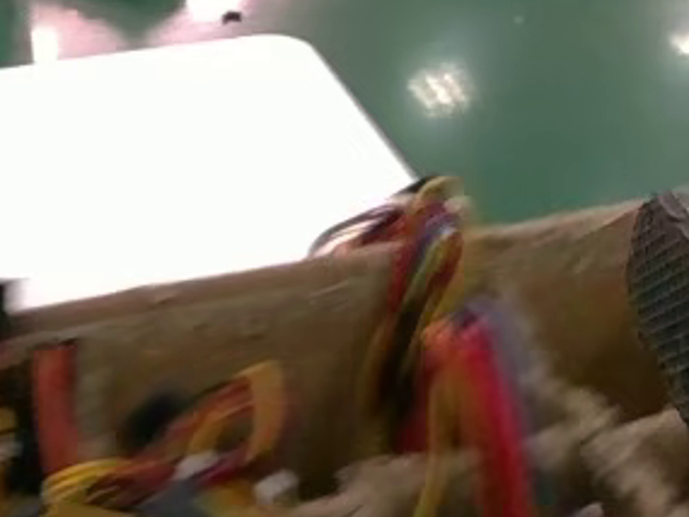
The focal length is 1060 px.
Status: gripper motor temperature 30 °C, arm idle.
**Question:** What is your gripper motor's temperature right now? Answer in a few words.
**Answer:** 30 °C

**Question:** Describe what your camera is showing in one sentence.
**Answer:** A blurry view of an open cardboard box holding bundles of colourful wires, with a bright white panel beside it and a shiny green floor beyond.

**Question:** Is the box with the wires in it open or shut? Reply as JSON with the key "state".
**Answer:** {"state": "open"}

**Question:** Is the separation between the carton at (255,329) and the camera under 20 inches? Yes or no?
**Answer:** Yes

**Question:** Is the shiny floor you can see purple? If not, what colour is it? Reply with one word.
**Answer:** Green

